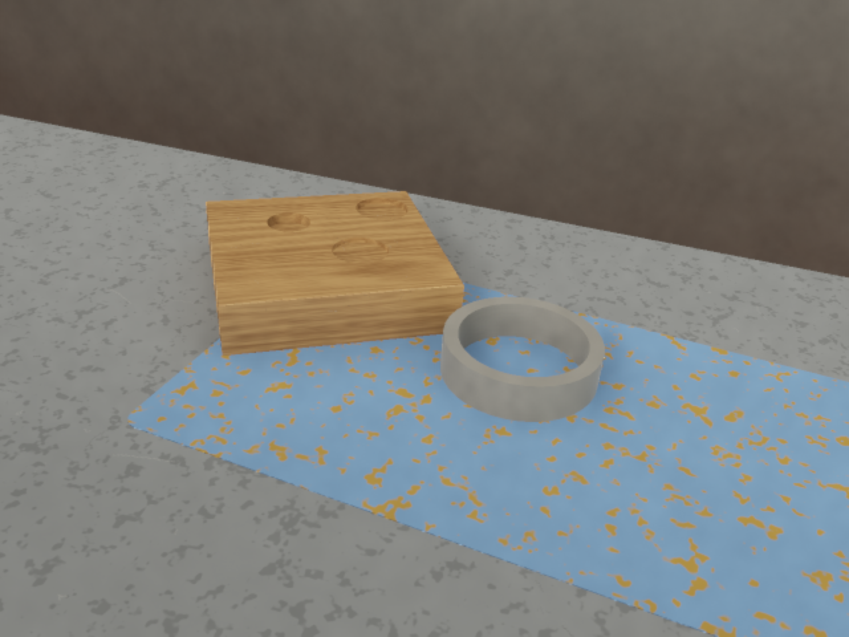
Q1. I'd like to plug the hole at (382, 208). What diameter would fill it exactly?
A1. about 1.5 in

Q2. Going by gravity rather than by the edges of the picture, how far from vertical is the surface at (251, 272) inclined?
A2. about 90°

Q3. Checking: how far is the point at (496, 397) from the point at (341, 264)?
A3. about 5.4 in

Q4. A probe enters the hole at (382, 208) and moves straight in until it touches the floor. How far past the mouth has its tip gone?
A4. about 0.2 in

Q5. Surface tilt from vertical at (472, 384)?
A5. about 0°

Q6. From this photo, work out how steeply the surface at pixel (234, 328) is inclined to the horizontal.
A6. about 90°

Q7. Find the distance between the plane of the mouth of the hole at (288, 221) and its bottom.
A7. about 0.3 in

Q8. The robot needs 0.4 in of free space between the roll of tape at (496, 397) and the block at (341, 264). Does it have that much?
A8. no

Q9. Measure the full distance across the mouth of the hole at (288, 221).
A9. about 1.2 in

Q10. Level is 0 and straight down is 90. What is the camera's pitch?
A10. about 32°

